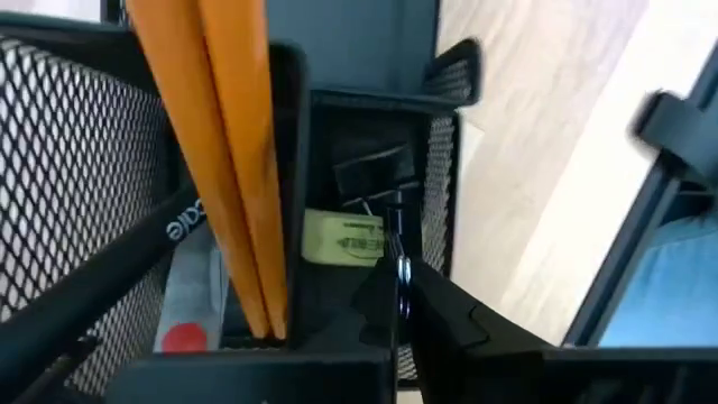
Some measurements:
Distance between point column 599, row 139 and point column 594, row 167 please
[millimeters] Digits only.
14
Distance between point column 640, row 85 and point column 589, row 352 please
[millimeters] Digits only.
192
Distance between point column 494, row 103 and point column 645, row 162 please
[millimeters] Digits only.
85
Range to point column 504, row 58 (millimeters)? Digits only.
161
